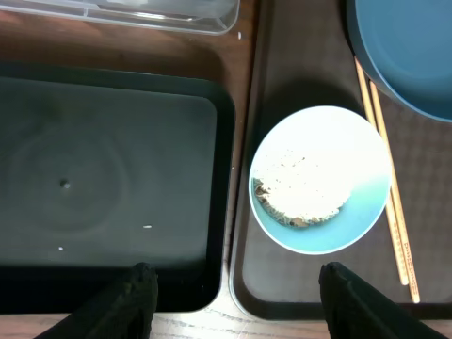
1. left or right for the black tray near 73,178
left
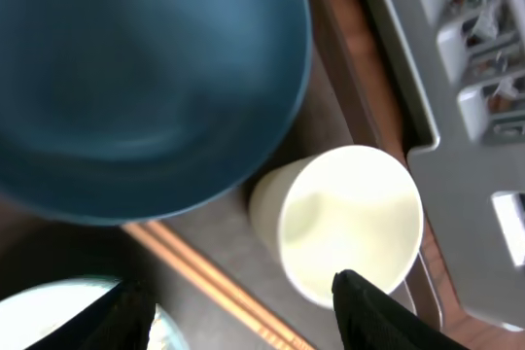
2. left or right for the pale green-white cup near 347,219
right
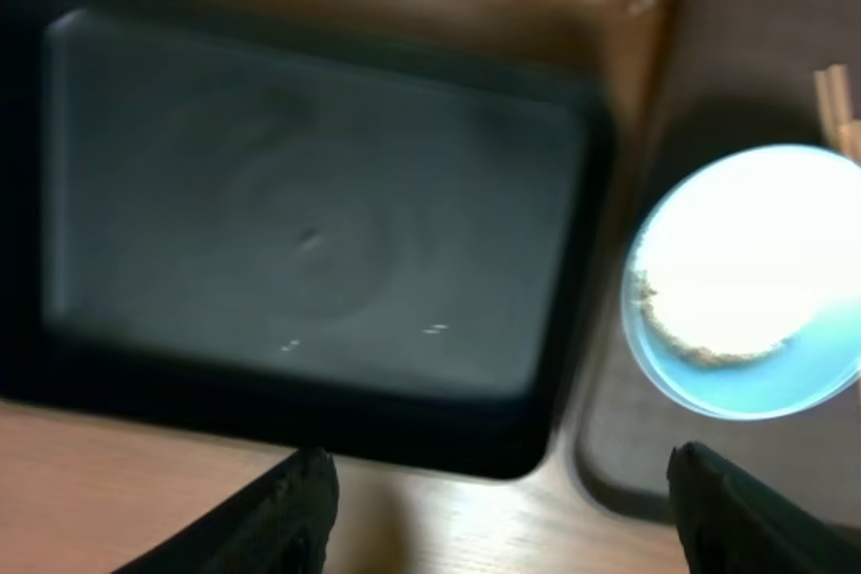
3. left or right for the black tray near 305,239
left
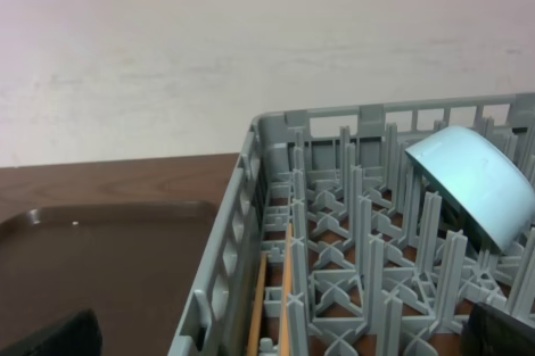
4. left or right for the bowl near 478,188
right
